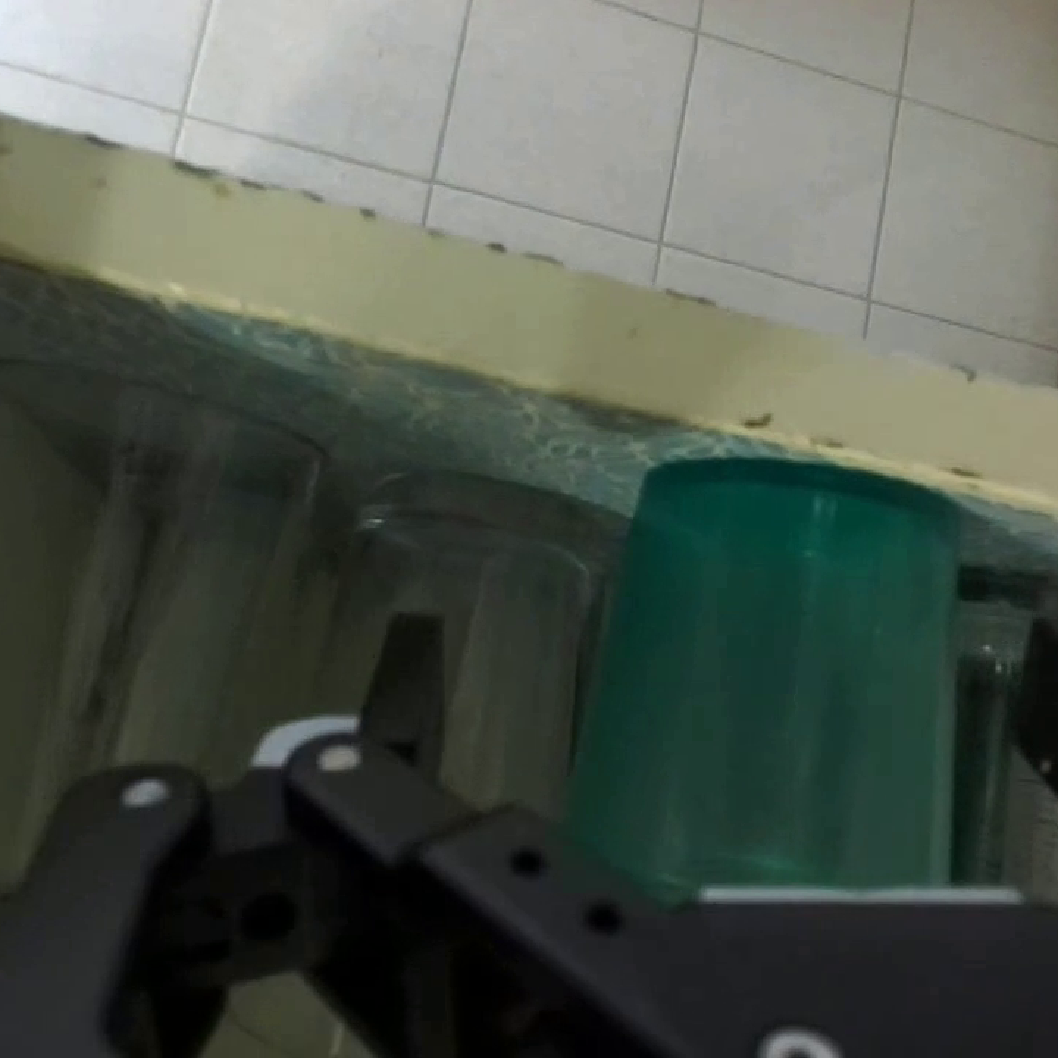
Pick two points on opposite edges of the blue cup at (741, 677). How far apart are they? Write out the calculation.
Actual size ~ 6.9 cm
Edge pixels: (592, 672), (954, 685)
Apparent size = sqrt((954 - 592)**2 + (685 - 672)**2) = 362 px
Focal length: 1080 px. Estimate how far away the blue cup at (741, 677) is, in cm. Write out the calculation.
Distance = focal length * actual size / apparent size = 1080 * 6.9 / 362 = 20.6 cm
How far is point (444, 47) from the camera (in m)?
0.49
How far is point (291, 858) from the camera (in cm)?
11.3
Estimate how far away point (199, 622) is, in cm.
26.4
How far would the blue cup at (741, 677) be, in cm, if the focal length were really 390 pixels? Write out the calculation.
Distance = focal length * actual size / apparent size = 390 * 6.9 / 362 = 7.4 cm
